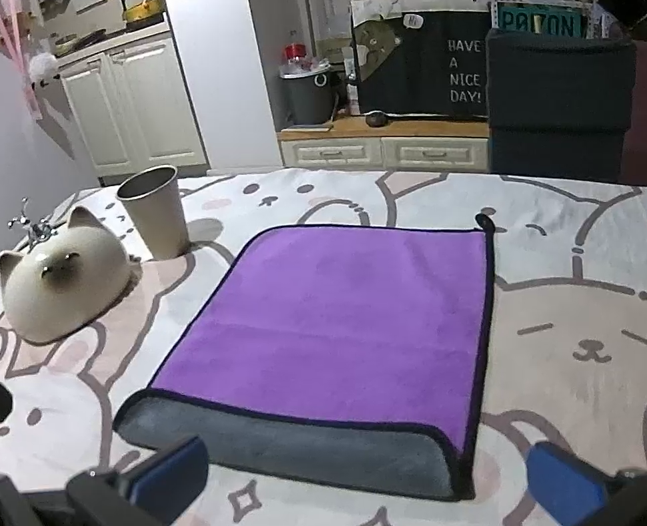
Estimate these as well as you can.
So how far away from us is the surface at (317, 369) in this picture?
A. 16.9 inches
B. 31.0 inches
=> A
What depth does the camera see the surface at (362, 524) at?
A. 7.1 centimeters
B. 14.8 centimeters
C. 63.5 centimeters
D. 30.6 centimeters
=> D
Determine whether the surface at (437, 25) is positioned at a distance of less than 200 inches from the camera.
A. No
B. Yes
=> B
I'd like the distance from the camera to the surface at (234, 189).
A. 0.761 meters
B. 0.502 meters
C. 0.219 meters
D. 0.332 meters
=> A
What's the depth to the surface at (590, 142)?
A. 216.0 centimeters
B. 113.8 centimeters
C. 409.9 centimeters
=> B
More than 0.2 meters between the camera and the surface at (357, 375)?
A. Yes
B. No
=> A
